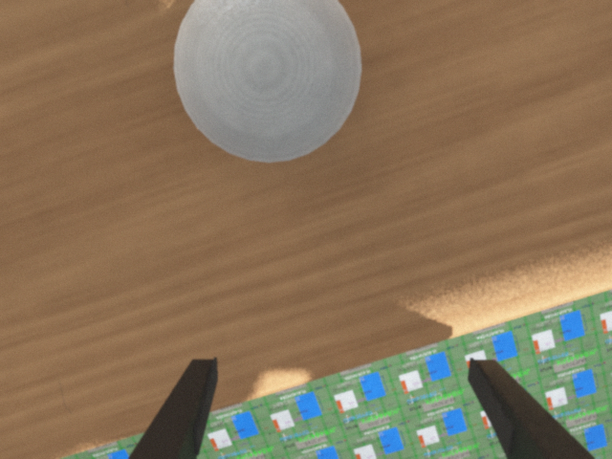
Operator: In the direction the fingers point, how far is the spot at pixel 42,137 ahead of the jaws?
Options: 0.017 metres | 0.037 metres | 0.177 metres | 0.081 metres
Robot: 0.017 metres
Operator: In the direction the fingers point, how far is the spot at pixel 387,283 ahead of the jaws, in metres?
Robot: 0.017 metres.
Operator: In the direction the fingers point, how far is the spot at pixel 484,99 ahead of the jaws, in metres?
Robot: 0.019 metres.
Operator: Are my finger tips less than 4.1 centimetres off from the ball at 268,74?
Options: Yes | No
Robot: No
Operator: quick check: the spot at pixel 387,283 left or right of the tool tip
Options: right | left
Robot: right
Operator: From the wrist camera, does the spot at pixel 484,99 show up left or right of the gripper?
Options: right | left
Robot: right
